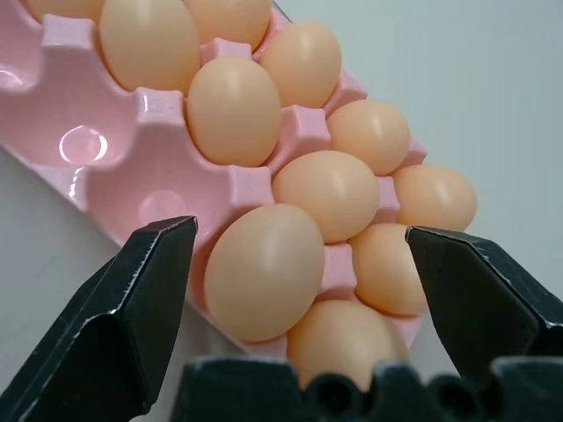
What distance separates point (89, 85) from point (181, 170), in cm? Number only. 5.0
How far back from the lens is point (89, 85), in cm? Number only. 13.8
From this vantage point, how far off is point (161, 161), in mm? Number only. 137
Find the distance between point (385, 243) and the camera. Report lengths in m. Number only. 0.144
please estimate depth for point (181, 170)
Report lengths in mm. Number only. 140
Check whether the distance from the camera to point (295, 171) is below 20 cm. yes
